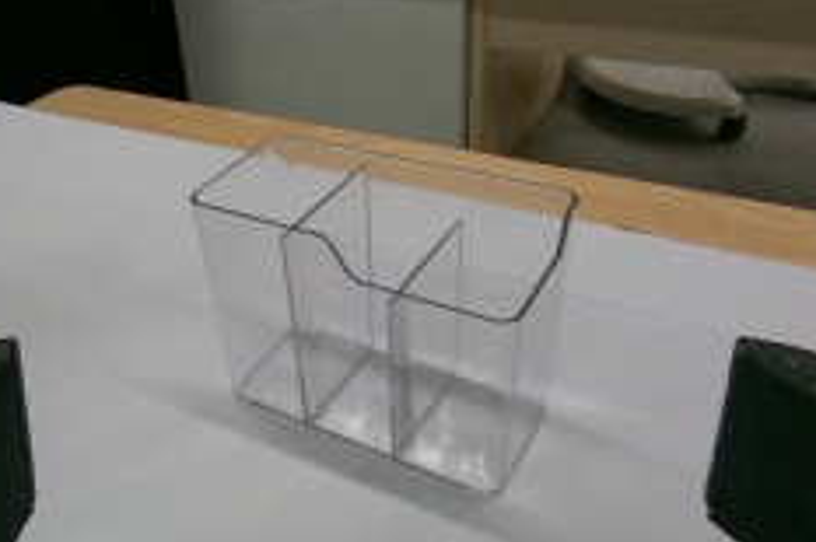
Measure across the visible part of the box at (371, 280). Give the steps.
Actual size ≈ 11.2 cm
Opposite edges: (343, 439), (393, 160)
Size in the image = √((393 - 343)² + (439 - 160)²) = 283 px
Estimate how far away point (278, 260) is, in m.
0.270
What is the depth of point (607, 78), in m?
1.783
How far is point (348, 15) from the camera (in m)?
1.546
